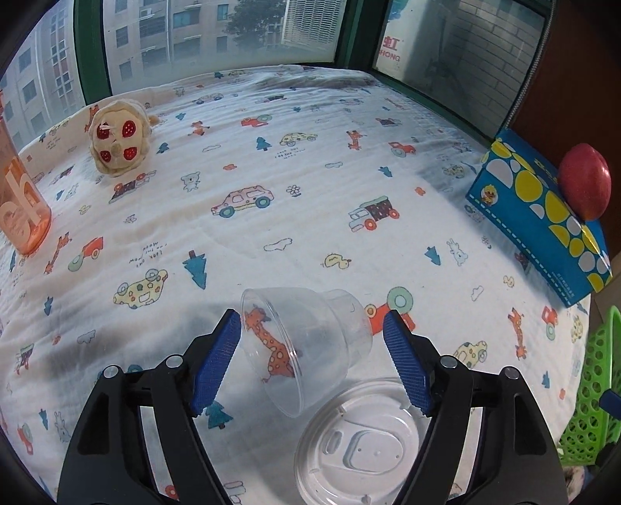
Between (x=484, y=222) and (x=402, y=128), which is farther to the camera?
(x=402, y=128)

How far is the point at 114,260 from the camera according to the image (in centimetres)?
14.6

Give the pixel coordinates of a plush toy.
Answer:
(117,136)

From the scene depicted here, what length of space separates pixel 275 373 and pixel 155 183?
8.27 inches

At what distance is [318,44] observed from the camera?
17.62 inches

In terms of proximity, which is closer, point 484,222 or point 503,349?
point 503,349

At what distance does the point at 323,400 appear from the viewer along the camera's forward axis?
0.119 meters

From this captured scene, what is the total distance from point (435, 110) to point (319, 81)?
0.278 meters

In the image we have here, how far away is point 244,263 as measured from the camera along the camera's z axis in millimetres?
164

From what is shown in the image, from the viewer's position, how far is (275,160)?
9.23 inches

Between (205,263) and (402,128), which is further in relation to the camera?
(402,128)

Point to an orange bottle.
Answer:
[21, 202]

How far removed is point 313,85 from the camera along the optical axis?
0.395m

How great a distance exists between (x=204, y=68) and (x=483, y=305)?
1.925 ft

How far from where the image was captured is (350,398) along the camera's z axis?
0.396ft

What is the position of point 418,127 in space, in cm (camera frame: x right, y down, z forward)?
(18.3, -21.2, 34.5)

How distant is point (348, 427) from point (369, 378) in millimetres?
34

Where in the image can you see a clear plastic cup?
(311,342)

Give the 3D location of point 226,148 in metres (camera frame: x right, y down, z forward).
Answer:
(-0.097, -0.114, 0.239)

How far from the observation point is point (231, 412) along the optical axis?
4.25 inches

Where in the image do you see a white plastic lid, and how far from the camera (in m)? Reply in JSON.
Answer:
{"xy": [361, 447], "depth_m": 0.102}
